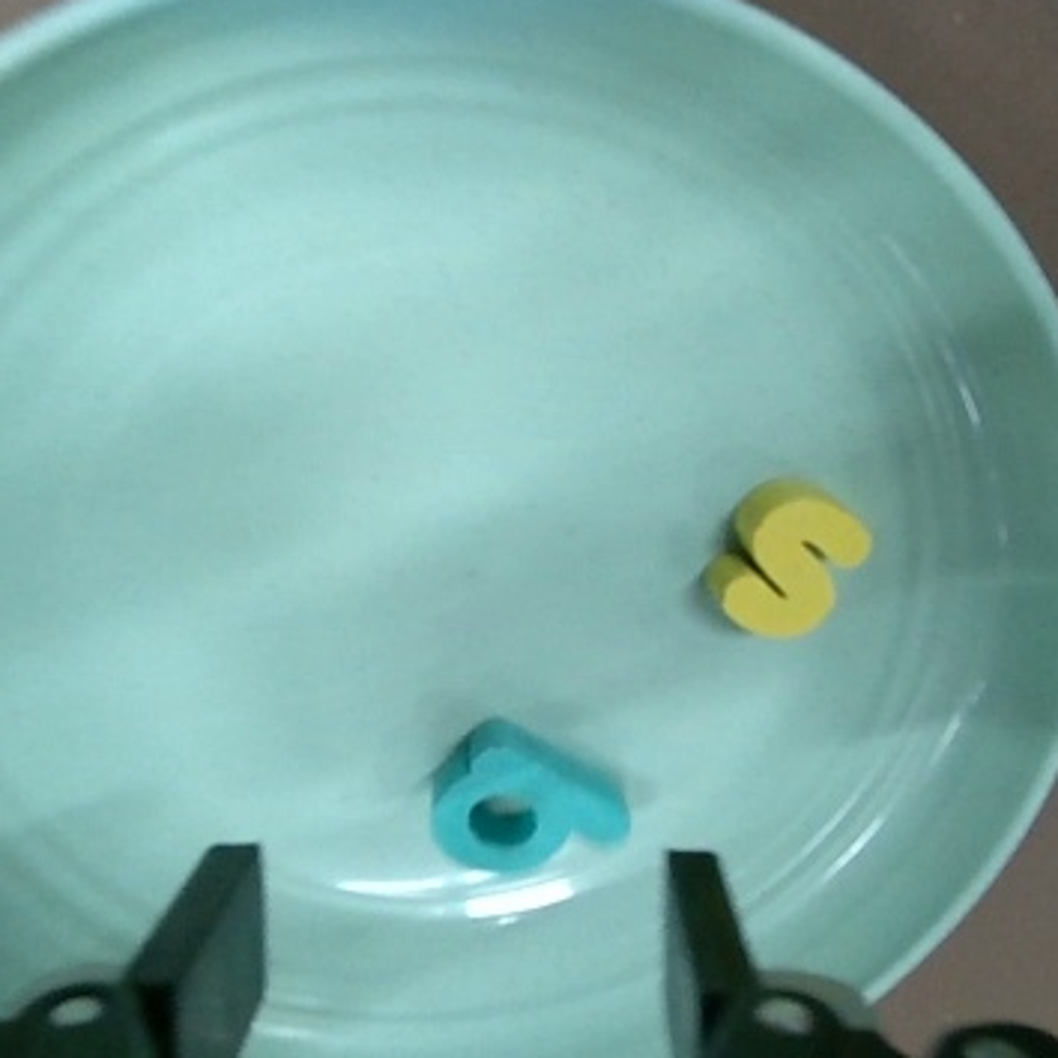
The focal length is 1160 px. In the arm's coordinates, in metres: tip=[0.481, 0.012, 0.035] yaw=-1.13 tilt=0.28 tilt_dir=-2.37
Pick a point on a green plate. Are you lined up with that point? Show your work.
Green plate: pixel (150, 396)
Going straight down, the gripper lands at: (461, 788)
Error right in the picture ≈ -0.041 m
Error up in the picture ≈ 0.067 m
Picture right, in the arm's axes = (cos(yaw), sin(yaw)) = (cos(-1.13), sin(-1.13)) = (0.427, -0.904)
Picture up, in the arm's axes = (-sin(yaw), cos(yaw)) = (0.904, 0.427)
Move = error right * picture right + error up * picture up = -0.041 * (0.427, -0.904) + 0.067 * (0.904, 0.427) = (0.043, 0.066) m
New position = tip + move = (0.481, 0.012) + (0.043, 0.066) = (0.524, 0.078) m
Length of the move = sqrt(0.043^2 + 0.066^2) = 0.079 m
Lined up (within 0.02 m)? 0.079 >= 0.02, so no
